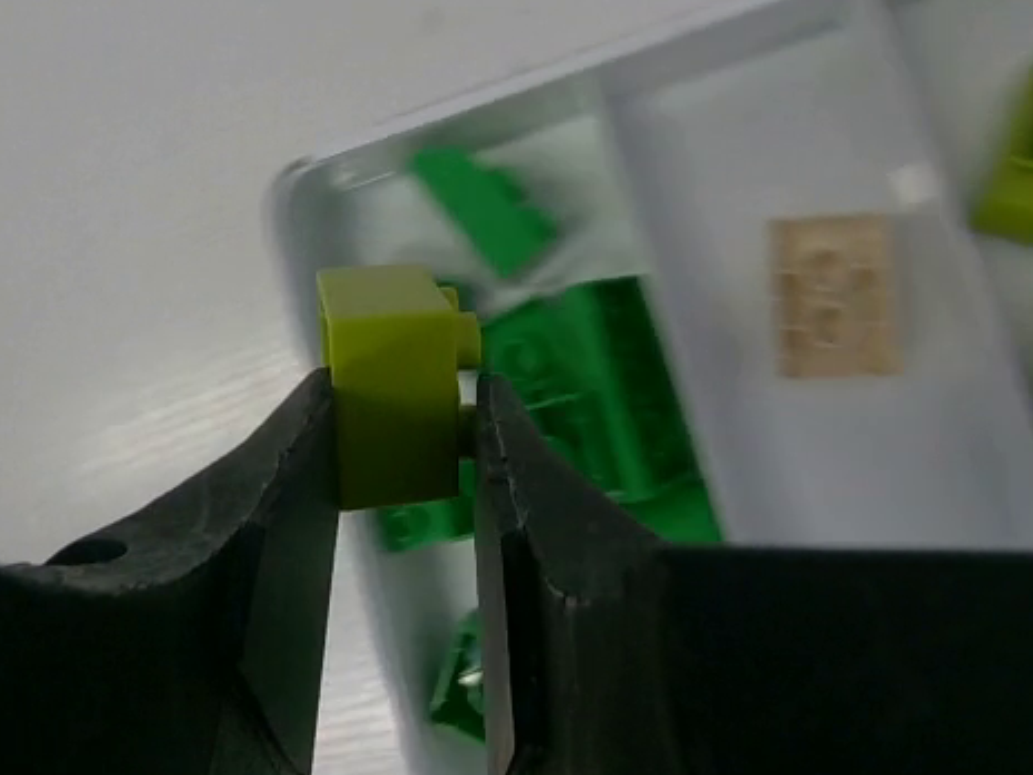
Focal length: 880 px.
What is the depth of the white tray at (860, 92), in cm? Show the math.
Actual span ≈ 19.5 cm
Edges: (274, 216), (962, 216)
Span in pixels = 962 - 274 = 688 px
Distance from the camera = focal length · actual span / span in pixels = 880 · 19.5 / 688 = 24.9 cm
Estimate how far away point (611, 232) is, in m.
0.281
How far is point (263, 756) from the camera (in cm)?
8.4
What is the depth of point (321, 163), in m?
0.269
